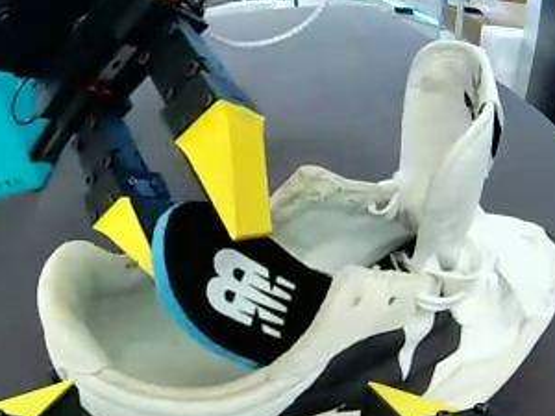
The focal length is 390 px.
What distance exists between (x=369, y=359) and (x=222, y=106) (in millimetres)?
100

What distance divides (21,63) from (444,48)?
16.6 cm

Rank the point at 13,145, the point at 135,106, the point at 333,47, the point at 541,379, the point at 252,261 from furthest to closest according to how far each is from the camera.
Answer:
the point at 333,47, the point at 135,106, the point at 13,145, the point at 541,379, the point at 252,261

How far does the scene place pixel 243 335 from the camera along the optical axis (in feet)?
0.361

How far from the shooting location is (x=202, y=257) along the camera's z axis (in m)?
0.114

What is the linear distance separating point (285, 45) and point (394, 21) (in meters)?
0.316

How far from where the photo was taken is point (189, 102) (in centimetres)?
12.0

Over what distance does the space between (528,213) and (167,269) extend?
329 mm

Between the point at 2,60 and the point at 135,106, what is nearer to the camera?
the point at 2,60

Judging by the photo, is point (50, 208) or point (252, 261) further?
point (50, 208)

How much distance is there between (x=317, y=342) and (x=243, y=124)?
0.237 feet

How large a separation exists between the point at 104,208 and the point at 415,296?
0.386 feet

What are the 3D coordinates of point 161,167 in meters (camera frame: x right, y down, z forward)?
(-0.113, -0.041, 0.374)

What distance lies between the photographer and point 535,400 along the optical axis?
0.592 feet

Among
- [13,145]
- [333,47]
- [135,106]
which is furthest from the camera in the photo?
[333,47]

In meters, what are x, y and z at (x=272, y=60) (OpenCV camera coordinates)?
(-0.002, -0.235, 0.591)

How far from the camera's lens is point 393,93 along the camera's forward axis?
0.482 meters

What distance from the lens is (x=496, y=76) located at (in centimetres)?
171.3

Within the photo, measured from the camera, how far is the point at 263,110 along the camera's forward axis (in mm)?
455

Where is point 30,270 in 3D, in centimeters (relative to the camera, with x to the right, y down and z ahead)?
(-20.2, 4.9, 27.3)

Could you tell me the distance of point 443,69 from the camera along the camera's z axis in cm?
13.9

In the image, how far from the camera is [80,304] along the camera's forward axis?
125 millimetres

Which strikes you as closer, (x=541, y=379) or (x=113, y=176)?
(x=113, y=176)
